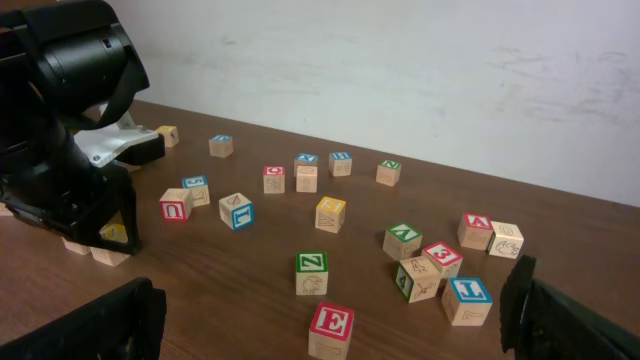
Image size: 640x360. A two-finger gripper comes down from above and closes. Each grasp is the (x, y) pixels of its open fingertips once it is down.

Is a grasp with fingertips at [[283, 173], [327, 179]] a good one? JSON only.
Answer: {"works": true}

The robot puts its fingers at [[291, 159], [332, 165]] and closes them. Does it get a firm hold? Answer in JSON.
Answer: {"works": false, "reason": "misses"}

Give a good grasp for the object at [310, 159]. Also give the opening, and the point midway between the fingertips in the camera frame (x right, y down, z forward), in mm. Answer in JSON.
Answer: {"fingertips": [[287, 176], [322, 178]], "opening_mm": 55, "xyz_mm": [-19, -3, 520]}

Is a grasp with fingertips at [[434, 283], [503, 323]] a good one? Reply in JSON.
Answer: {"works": false, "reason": "blocked"}

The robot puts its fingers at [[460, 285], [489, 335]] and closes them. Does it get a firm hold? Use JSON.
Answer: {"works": true}

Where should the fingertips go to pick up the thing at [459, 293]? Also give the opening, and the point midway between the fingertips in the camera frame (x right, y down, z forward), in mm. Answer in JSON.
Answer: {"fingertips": [[434, 324], [504, 315]], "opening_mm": 71, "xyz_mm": [139, 129, 293]}

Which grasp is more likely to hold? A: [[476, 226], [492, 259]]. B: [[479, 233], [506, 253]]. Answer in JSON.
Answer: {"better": "A", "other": "too_narrow"}

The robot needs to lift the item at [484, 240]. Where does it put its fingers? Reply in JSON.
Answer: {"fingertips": [[450, 228], [523, 250]]}

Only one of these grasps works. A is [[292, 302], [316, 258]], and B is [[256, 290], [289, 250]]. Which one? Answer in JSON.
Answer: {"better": "A", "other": "misses"}

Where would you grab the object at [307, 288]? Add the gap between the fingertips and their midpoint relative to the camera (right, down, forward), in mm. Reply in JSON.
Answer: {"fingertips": [[285, 279], [335, 280]], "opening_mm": 51, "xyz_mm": [-6, 102, 327]}

